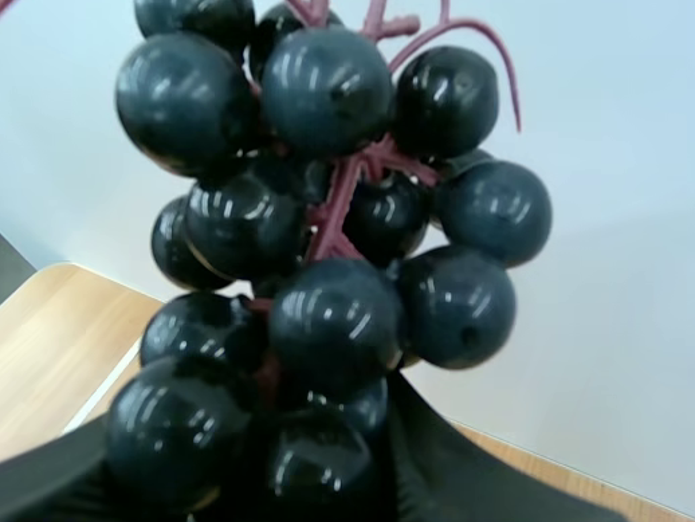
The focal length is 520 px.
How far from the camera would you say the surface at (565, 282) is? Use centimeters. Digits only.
28.9
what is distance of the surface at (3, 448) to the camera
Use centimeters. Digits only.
54.5
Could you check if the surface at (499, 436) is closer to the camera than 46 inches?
Yes.
